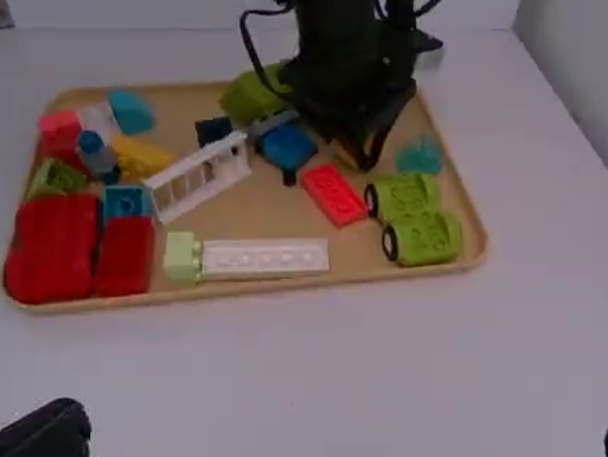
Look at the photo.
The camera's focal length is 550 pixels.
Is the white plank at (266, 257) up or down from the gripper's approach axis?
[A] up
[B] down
B
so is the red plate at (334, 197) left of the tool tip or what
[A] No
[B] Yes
B
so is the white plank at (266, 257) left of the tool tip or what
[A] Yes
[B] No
A
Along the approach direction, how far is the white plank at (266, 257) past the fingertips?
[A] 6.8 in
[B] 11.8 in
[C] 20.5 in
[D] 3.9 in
B
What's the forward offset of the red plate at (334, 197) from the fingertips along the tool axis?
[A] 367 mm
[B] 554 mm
A
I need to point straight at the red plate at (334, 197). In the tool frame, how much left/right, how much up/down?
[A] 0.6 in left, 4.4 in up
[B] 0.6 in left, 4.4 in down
B
